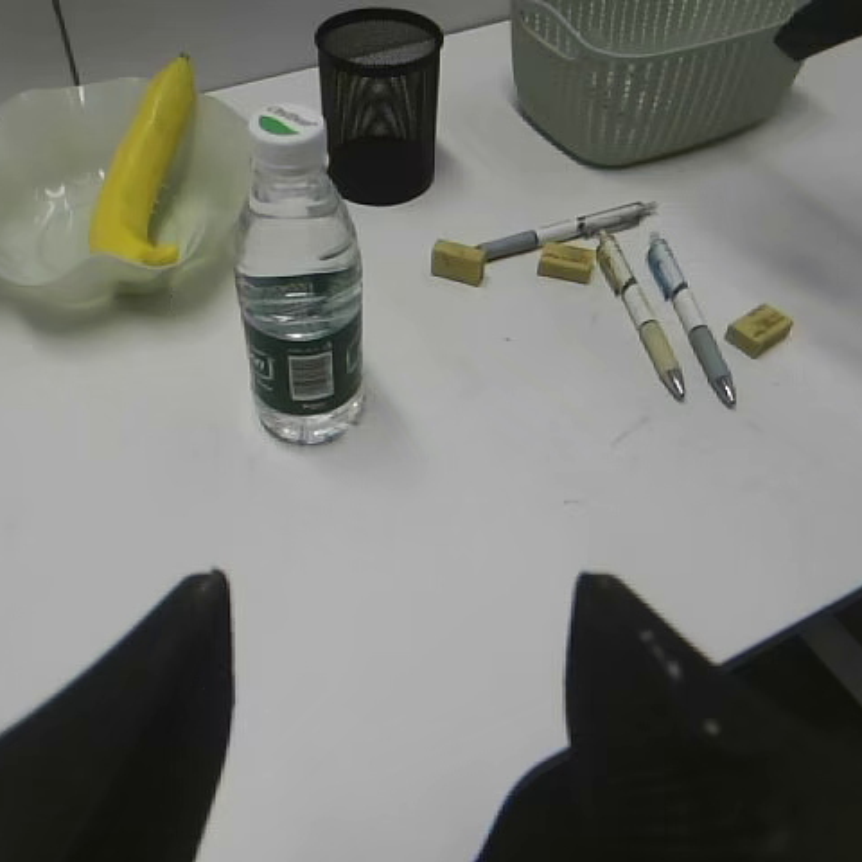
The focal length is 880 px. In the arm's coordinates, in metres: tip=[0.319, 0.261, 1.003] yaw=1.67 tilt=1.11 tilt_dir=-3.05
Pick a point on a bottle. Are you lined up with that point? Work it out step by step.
Bottle: at (302, 297)
Spot straight below the gripper: below the image
Gap right in the image ≈ -0.035 m
Gap up in the image ≈ 0.237 m
Image right, in the arm's axes = (cos(yaw), sin(yaw)) = (cos(1.67), sin(1.67)) = (-0.099, 0.995)
Image up, in the arm's axes = (-sin(yaw), cos(yaw)) = (-0.995, -0.099)
Move = gap right · image right + gap up · image up = -0.035 · (-0.099, 0.995) + 0.237 · (-0.995, -0.099) = (-0.232, -0.058) m
Target = tip + move = (0.319, 0.261) + (-0.232, -0.058) = (0.087, 0.203) m
Distance to move = √((-0.232)² + (-0.058)²) = 0.239 m
Lined up (within 0.02 m)? 0.239 ≥ 0.02, so no
